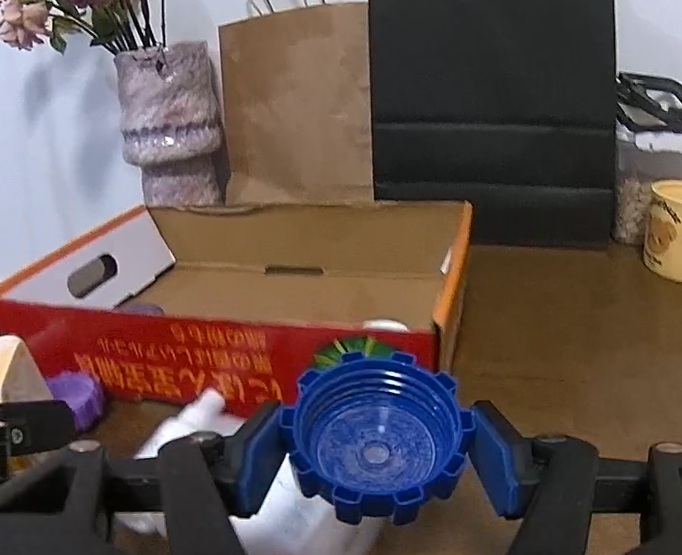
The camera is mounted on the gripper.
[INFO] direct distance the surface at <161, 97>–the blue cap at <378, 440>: 58.4 centimetres
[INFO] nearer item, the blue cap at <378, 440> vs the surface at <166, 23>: the blue cap at <378, 440>
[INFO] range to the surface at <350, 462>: 13.2 centimetres
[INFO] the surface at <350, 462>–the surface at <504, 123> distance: 45.9 centimetres
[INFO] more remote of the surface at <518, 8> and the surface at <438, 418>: the surface at <518, 8>
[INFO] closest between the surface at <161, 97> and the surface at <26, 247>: the surface at <161, 97>
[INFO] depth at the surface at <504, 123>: 51.2 centimetres
